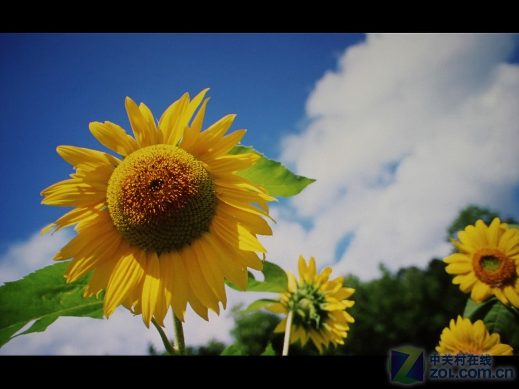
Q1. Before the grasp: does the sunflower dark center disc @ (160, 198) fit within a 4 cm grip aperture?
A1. No

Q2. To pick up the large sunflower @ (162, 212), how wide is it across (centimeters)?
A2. 18.0 cm or so.

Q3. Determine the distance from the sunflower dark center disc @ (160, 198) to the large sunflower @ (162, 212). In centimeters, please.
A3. That's roughly 1.1 cm.

